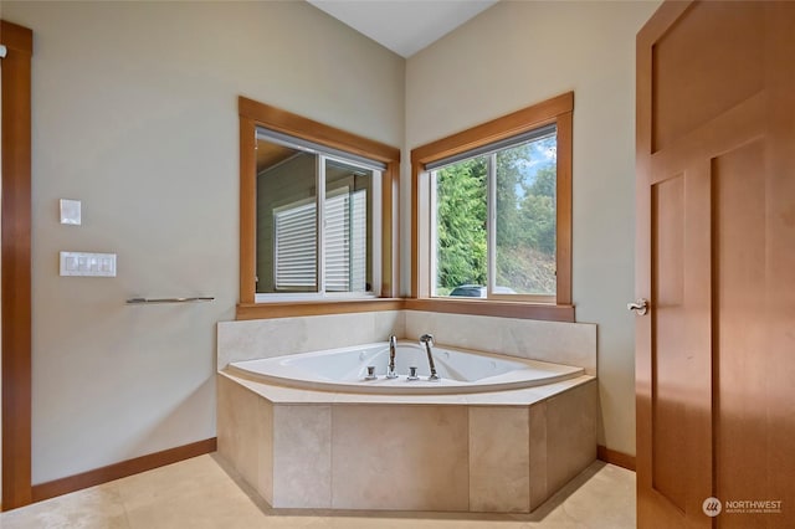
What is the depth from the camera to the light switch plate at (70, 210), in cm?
172.3
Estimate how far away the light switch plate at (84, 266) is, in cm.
176.6
